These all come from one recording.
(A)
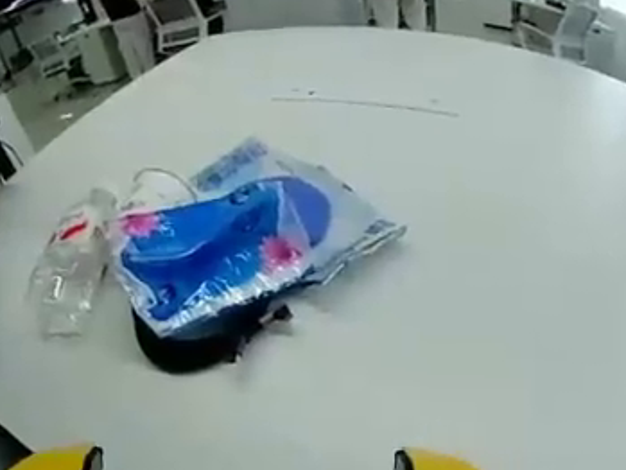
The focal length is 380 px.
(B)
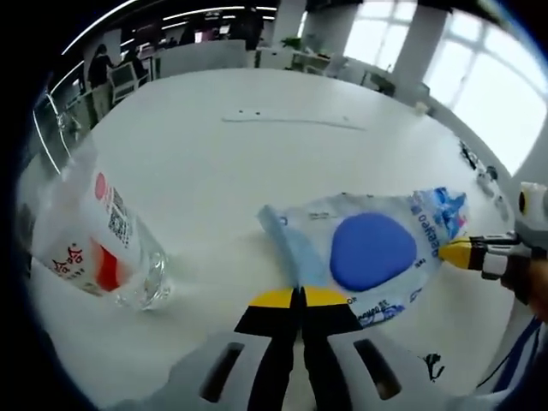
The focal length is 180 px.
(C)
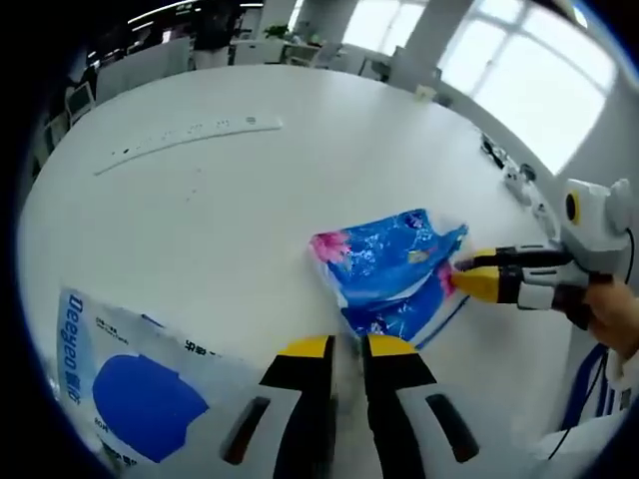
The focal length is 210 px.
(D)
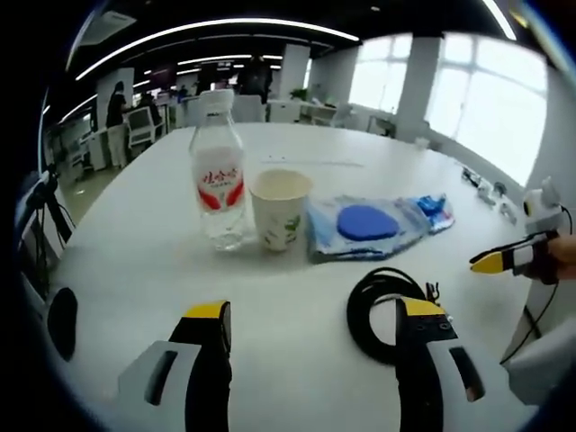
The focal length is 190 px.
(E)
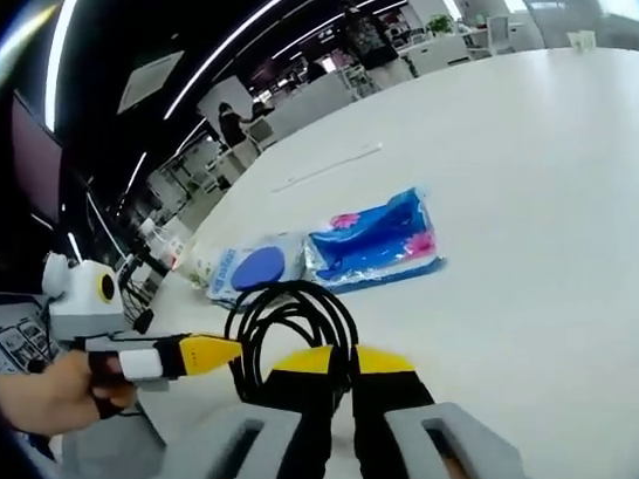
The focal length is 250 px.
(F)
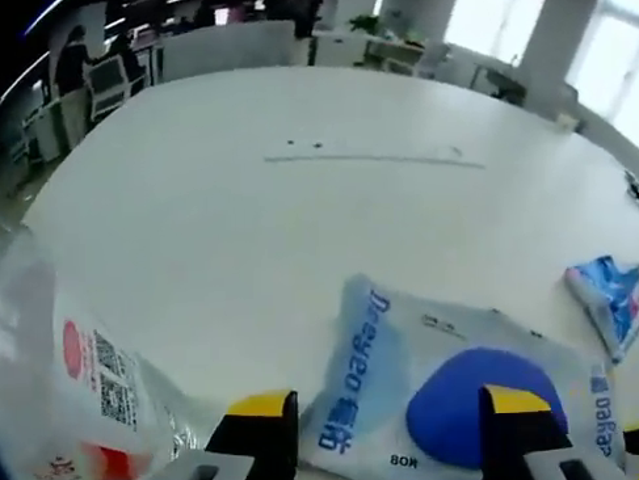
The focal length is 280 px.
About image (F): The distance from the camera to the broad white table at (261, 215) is 229 millimetres.
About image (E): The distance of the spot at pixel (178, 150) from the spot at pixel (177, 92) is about 1489 millimetres.
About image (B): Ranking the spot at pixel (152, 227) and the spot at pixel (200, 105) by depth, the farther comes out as the spot at pixel (200, 105).
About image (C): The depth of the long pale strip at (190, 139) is 194 millimetres.
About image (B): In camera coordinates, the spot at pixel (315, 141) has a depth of 273 millimetres.
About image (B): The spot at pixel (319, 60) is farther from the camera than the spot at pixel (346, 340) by 2087 millimetres.
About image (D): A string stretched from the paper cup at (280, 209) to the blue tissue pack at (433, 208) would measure 328 millimetres.
